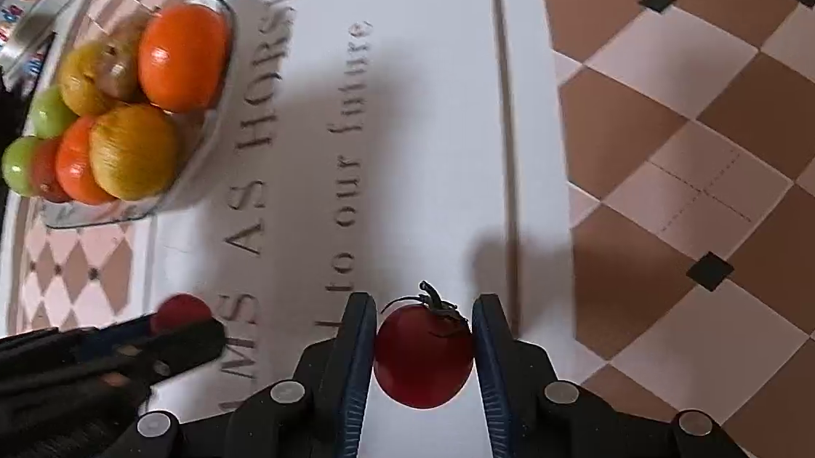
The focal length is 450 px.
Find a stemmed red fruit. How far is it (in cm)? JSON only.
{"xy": [423, 350], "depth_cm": 11.6}
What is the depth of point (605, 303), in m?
0.151
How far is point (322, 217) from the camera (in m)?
0.206
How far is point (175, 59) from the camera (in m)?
0.198
